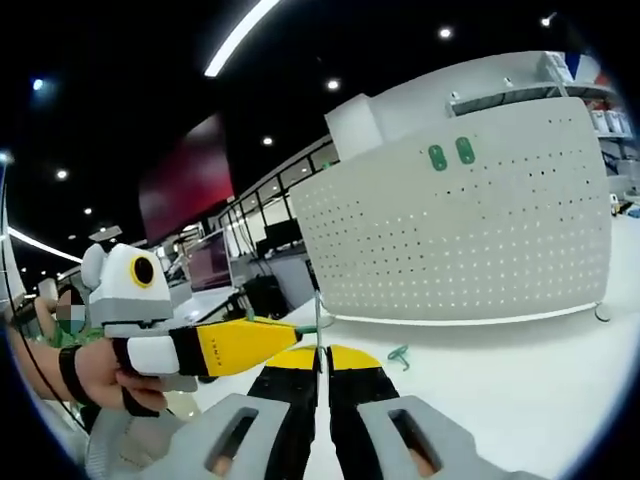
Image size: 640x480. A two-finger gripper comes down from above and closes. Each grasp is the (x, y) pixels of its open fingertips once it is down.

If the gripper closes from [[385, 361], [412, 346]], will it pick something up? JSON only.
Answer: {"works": true}

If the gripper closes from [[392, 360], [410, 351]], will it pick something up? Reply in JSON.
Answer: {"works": false, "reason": "finger_hits_object"}

